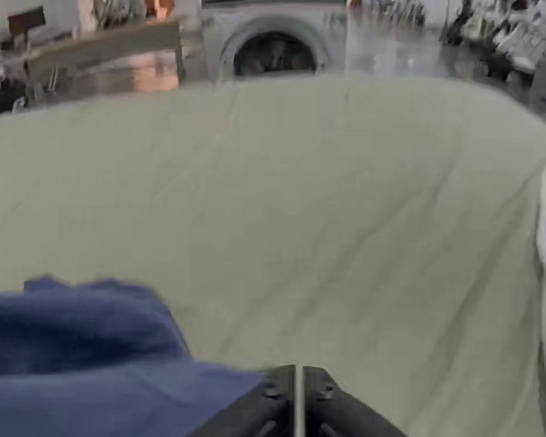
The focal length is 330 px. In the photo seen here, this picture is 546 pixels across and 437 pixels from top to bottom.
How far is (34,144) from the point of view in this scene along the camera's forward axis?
0.58 m

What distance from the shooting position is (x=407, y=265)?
0.920 feet

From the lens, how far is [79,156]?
506mm

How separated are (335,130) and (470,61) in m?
5.24

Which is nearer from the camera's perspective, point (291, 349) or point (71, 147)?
point (291, 349)

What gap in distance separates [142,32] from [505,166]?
1213 mm

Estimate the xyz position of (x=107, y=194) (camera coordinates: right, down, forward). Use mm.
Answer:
(-220, -32, 403)

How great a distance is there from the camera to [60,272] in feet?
0.98

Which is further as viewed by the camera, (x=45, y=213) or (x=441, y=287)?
(x=45, y=213)

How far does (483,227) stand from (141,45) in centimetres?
131.6

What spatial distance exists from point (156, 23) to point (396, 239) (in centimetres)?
113.8

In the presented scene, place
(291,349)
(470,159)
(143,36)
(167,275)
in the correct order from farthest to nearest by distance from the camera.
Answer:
(143,36)
(470,159)
(167,275)
(291,349)

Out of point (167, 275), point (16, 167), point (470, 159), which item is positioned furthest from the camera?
point (16, 167)

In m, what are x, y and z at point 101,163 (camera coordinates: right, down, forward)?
(-0.272, -0.088, 0.474)

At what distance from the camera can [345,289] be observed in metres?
0.27

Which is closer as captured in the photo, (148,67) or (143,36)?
(143,36)

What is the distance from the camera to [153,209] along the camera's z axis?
370mm

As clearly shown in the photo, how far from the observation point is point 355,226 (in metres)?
0.33

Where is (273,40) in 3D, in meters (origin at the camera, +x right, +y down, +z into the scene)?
(-0.006, -0.724, 1.217)

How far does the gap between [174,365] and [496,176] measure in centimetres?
45.1

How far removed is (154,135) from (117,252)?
0.28 m

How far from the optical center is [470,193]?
0.36 metres

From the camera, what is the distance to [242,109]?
0.60 meters
